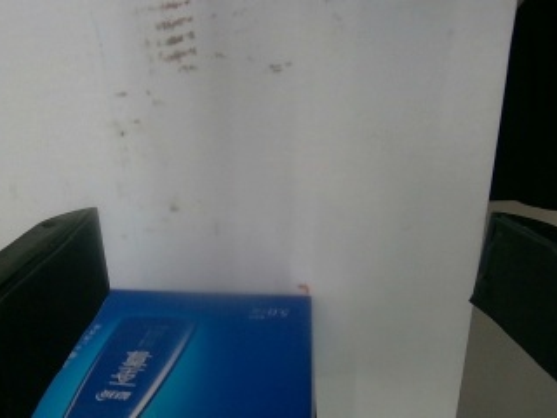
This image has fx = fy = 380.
please estimate depth for the spot at [411, 176]
A rough figure will do.
Answer: approx. 305 mm
At what distance from the camera does the spot at [147, 21] appear? A rough figure will do.
Answer: approx. 279 mm
In this picture, how far from the camera is the spot at [4, 60]? A rough figure will do.
Answer: approx. 294 mm
Determine whether the spot at [463, 302] or the spot at [282, 25] is closer to the camera.
Answer: the spot at [282, 25]
What's the camera's distance to the spot at [308, 256]? A rough figure will do.
Answer: approx. 333 mm
Measure how far the spot at [498, 345] and the spot at [308, 256] are from each other. A rough figure will do.
Answer: approx. 1081 mm
Could you tell me how far apart the spot at [4, 60] and the spot at [147, 21] really are? A rough figure will do.
Answer: approx. 128 mm
What depth does the camera see the spot at [498, 345] at? A rough figure will do.
Answer: approx. 1145 mm
